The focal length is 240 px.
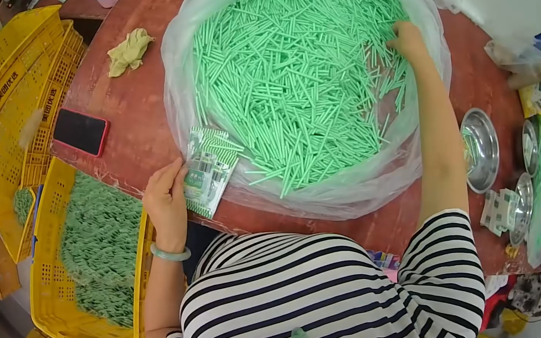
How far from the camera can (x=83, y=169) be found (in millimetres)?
374

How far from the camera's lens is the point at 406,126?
41.3 centimetres

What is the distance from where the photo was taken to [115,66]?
0.367 m

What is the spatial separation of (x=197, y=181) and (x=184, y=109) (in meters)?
0.123

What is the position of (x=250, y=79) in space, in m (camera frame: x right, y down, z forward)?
(-0.031, -0.139, 0.347)

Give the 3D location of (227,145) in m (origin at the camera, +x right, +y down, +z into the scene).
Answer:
(-0.071, -0.039, 0.382)

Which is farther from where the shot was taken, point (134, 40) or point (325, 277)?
point (134, 40)

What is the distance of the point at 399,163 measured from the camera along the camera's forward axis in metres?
0.404

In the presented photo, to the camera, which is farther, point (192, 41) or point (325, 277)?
point (192, 41)

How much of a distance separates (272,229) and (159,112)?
0.969ft

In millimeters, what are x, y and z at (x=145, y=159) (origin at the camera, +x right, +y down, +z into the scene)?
(-230, -15, 391)

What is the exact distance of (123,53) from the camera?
0.365 metres

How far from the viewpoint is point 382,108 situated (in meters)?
0.429

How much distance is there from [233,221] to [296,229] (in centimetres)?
11.1

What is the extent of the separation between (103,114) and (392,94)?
60.0 centimetres

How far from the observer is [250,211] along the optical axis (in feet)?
1.349

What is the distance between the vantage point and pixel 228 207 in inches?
16.11

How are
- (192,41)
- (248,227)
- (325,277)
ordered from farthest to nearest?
(248,227)
(192,41)
(325,277)

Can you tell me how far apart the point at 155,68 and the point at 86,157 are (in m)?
0.234

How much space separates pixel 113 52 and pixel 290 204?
47.4cm

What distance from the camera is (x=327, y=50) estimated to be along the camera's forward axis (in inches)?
14.74

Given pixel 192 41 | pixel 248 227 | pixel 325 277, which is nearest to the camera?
pixel 325 277
